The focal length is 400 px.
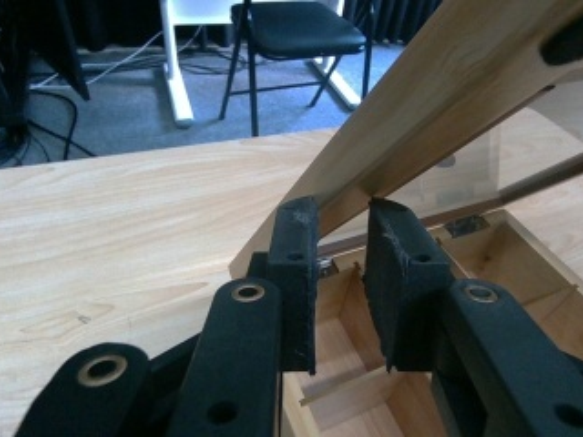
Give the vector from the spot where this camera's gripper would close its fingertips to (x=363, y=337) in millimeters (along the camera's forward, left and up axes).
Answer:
(164, -37, -77)

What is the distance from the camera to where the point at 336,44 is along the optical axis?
1185 millimetres

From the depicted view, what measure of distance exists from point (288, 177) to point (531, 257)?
245mm

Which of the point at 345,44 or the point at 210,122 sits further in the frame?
the point at 210,122

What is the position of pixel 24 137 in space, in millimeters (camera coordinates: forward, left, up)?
(1425, 952, 290)

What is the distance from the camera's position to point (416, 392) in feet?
0.732

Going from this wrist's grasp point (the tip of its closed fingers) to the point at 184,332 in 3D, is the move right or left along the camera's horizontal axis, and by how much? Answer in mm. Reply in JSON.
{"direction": "left", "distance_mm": 93}

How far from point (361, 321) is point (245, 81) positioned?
5.776ft

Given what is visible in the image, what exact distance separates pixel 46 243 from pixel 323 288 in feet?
0.806

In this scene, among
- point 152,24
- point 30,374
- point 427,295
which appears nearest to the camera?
point 427,295

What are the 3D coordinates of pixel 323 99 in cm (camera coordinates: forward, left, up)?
(179.8, -14.7, 54.6)

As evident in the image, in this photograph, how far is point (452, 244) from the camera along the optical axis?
0.977 feet

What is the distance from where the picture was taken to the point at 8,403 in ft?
0.822

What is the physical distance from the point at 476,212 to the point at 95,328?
302 millimetres

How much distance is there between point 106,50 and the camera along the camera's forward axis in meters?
1.908

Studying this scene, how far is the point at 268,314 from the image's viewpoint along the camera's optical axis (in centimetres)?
6.5

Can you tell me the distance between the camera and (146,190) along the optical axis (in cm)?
39.9

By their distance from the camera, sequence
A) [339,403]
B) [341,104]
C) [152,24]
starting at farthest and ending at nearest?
1. [152,24]
2. [341,104]
3. [339,403]

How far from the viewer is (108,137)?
1471 mm

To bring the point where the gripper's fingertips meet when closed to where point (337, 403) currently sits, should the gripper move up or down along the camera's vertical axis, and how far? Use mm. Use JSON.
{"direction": "down", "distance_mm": 96}

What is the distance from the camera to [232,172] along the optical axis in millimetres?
432

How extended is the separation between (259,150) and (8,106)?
123.7 centimetres

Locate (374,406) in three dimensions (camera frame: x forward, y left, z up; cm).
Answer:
(25.6, -5.4, -12.3)

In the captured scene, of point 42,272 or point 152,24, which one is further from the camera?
point 152,24

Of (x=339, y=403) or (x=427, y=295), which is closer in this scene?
(x=427, y=295)

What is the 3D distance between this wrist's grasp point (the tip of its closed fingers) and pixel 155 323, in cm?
23.1

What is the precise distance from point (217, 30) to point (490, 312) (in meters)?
2.183
